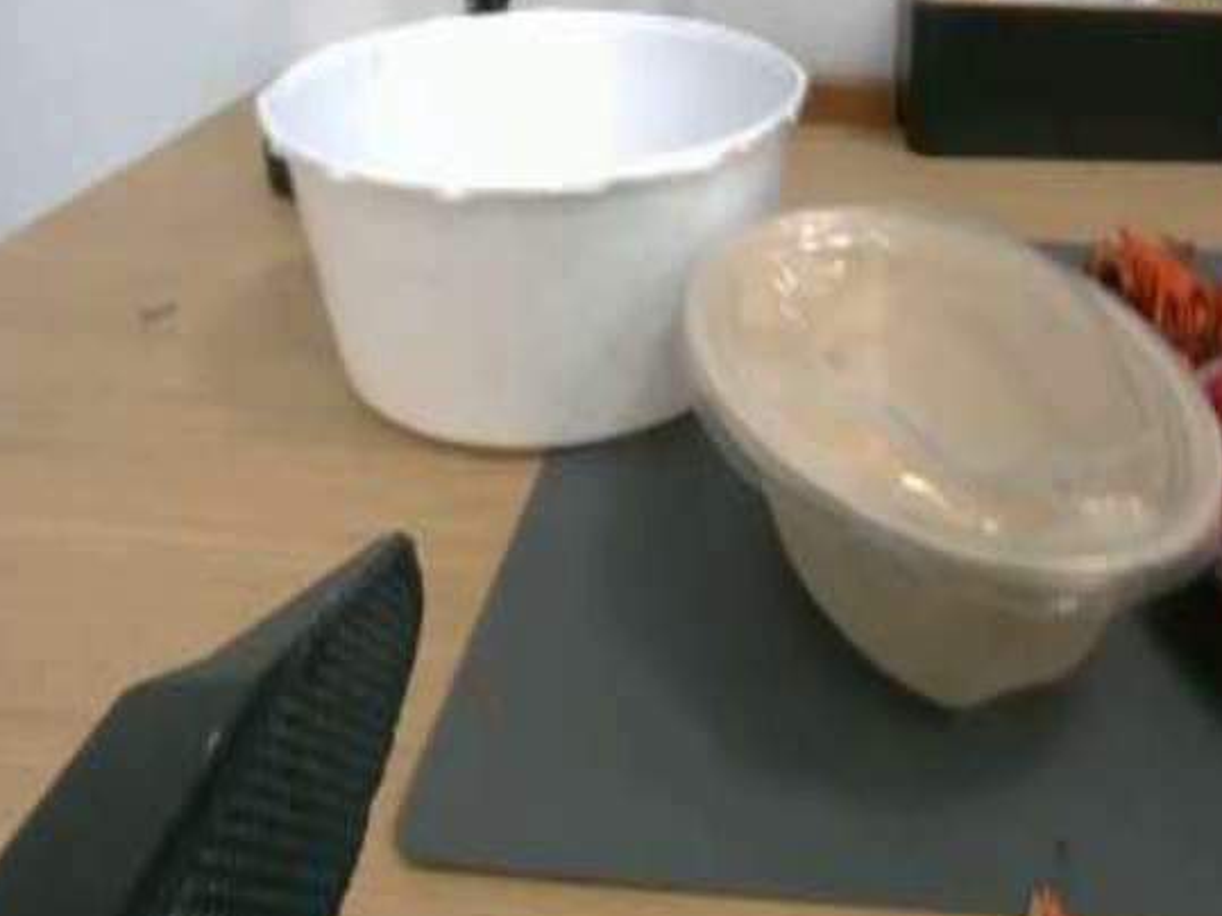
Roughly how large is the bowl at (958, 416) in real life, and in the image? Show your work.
True span ≈ 17.5 cm
Edges: (832, 210), (1096, 640)
Span in the image = √((1096 - 832)² + (640 - 210)²) = 505 px
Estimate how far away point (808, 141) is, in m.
0.77
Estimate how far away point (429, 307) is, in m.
0.41
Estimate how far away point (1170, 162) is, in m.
0.75
